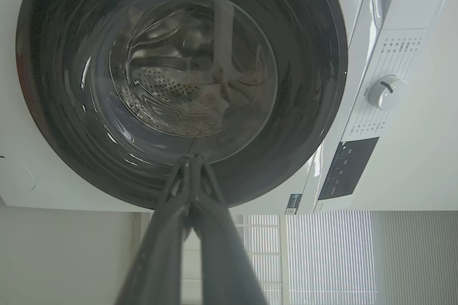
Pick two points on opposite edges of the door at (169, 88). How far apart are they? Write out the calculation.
True size ~ 49.3 cm
Edge pixels: (22, 88), (343, 88)
Apparent size = 343 - 22 = 321 px
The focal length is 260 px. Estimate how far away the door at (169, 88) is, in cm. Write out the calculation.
Distance from the camera = focal length * true size / apparent size = 260 * 49.3 / 321 = 39.9 cm
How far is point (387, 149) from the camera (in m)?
0.519
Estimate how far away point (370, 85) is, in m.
0.419
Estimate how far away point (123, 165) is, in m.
0.491
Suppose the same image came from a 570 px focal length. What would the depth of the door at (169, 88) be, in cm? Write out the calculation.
Distance from the camera = focal length * true size / apparent size = 570 * 49.3 / 321 = 87.5 cm
